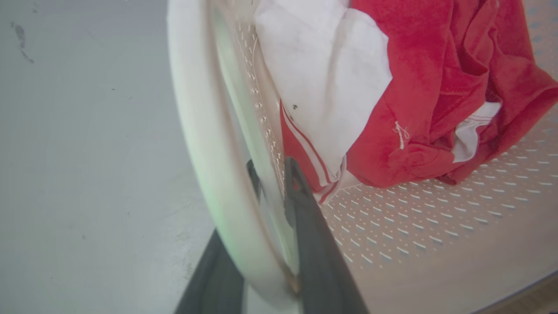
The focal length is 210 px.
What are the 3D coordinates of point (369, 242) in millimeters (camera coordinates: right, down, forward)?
(73, 75, 171)

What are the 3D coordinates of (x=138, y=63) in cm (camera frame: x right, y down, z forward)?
(-15.4, -9.6, 23.2)

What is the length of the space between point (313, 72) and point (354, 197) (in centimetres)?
13.5

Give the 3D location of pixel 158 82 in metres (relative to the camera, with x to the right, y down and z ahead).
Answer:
(-0.133, -0.075, 0.236)

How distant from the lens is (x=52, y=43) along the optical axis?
0.223m

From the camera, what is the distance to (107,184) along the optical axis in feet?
0.739

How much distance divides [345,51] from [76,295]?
0.389 meters

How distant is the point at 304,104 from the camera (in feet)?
0.654

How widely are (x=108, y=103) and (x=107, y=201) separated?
10.9cm

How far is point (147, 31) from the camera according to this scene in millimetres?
227

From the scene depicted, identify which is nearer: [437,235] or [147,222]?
[437,235]

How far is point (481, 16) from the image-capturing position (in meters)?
0.176

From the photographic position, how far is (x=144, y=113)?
0.240 metres

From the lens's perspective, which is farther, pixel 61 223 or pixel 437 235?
pixel 61 223

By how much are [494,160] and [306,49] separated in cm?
21.6

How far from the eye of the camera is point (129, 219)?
0.751 feet

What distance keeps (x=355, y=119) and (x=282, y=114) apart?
6.5cm

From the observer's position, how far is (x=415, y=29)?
0.172m

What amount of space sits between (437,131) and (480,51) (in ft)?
0.251

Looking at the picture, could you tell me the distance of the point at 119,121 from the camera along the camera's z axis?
23.9 centimetres
